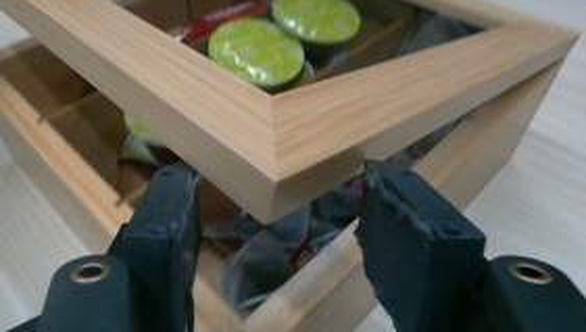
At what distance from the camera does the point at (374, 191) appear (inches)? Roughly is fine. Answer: The range from the camera to the point at (374, 191) is 3 inches.
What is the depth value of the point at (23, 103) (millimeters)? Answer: The camera is separated from the point at (23, 103) by 208 millimeters.
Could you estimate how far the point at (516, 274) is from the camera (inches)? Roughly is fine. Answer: Seen from the camera, the point at (516, 274) lies at a depth of 3 inches.
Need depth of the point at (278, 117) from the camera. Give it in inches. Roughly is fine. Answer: The point at (278, 117) is at a depth of 4 inches.
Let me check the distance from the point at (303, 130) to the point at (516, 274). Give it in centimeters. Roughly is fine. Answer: From the point at (303, 130) to the point at (516, 274) it is 5 centimeters.
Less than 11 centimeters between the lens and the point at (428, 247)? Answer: yes
